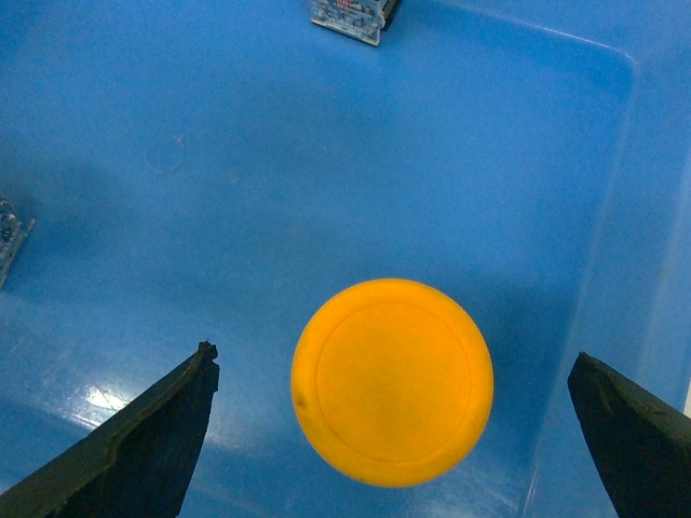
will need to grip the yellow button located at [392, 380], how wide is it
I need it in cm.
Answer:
3.8
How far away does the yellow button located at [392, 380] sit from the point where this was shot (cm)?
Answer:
7.9
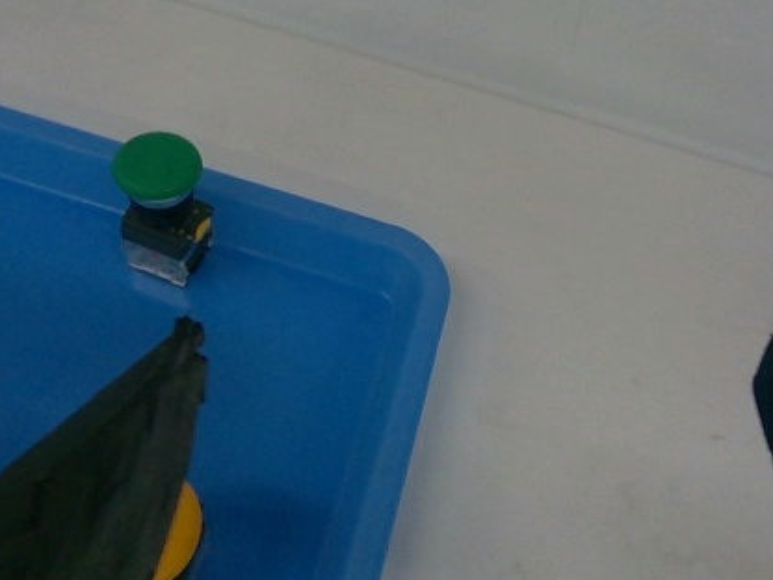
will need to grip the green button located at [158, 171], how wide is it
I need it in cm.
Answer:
3.7
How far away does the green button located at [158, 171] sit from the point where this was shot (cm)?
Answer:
31.8
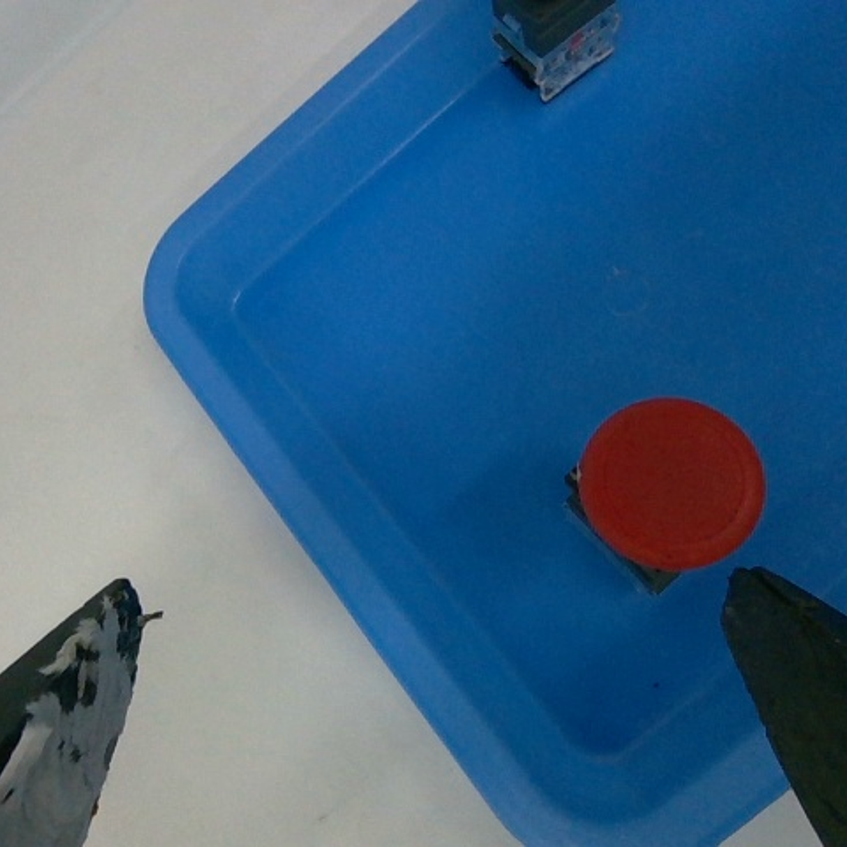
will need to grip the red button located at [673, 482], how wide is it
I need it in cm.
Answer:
3.8
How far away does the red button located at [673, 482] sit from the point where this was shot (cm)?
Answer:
15.2
